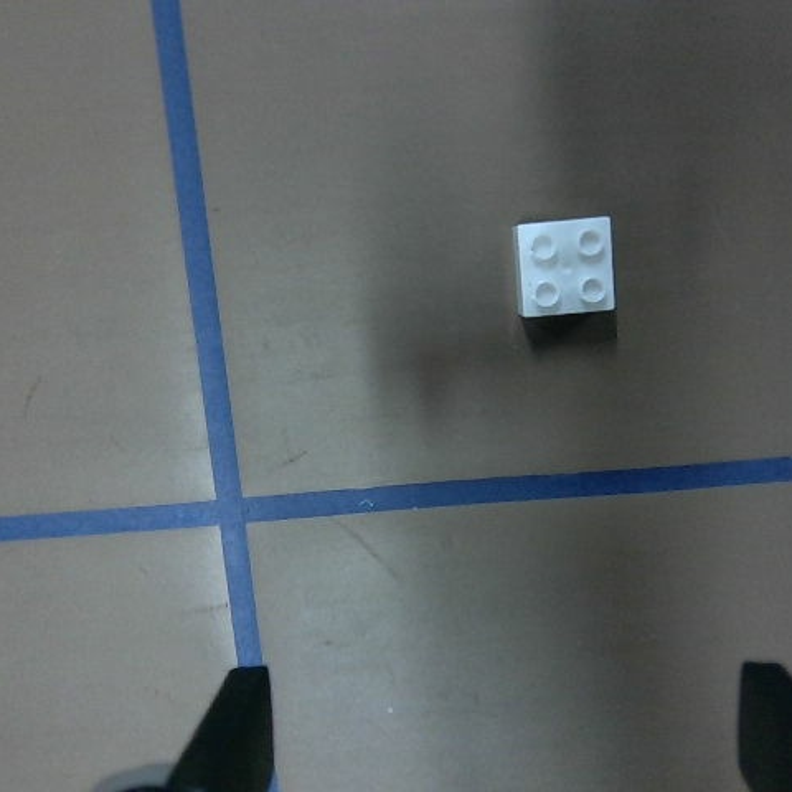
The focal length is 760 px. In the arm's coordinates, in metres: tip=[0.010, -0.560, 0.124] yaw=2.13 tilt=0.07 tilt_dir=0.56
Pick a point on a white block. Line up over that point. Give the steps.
White block: at (565, 264)
Spot straight below the gripper: (481, 484)
Error right in the image ≈ 0.028 m
Error up in the image ≈ 0.085 m
Image right, in the arm's axes = (cos(yaw), sin(yaw)) = (cos(2.13), sin(2.13)) = (-0.531, 0.848)
Image up, in the arm's axes = (-sin(yaw), cos(yaw)) = (-0.848, -0.531)
Move = error right × image right + error up × image up = 0.028 × (-0.531, 0.848) + 0.085 × (-0.848, -0.531) = (-0.087, -0.021) m
Goal = tip + move = (0.010, -0.560) + (-0.087, -0.021) = (-0.077, -0.581) m
Distance to move = √((-0.087)² + (-0.021)²) = 0.089 m
Lined up already (within 0.02 m)? 0.089 ≥ 0.02, so no
